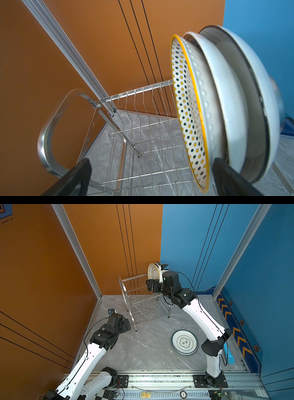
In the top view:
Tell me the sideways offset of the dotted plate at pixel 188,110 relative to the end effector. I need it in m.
Approximately 0.068m right.
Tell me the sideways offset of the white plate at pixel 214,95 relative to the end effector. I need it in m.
Approximately 0.051m right.
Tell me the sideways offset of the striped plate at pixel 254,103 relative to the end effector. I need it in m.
Approximately 0.081m right.
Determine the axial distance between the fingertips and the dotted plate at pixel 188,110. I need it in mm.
126mm from the fingertips.
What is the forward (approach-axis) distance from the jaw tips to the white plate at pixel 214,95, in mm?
26mm forward.
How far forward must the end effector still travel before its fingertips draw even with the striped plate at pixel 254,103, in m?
Approximately 0.019m.
